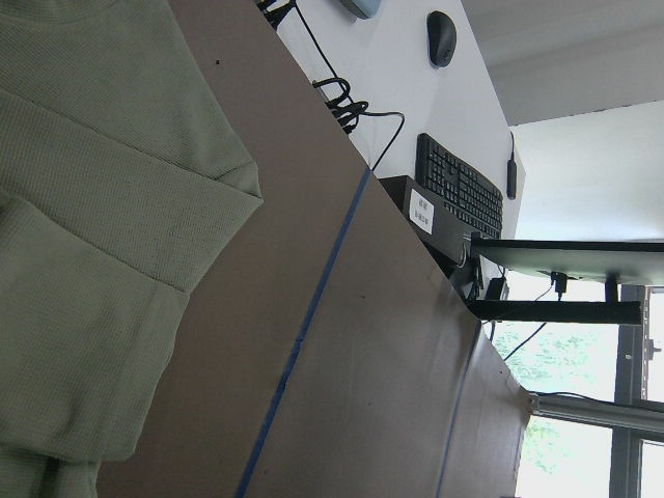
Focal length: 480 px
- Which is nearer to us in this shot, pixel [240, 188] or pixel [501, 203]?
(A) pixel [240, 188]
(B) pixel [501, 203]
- (A)
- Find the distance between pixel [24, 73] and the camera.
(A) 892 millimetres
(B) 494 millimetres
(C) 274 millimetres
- (C)
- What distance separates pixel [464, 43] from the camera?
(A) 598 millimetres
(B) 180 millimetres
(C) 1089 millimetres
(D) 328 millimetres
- (C)
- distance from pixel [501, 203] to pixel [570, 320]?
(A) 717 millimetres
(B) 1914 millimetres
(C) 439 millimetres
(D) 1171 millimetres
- (C)
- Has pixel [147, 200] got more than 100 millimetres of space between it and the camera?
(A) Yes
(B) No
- (A)
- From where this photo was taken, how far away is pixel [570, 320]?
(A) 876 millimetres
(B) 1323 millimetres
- (A)
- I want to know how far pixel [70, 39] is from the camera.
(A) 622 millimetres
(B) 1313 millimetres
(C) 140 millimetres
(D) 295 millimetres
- (D)
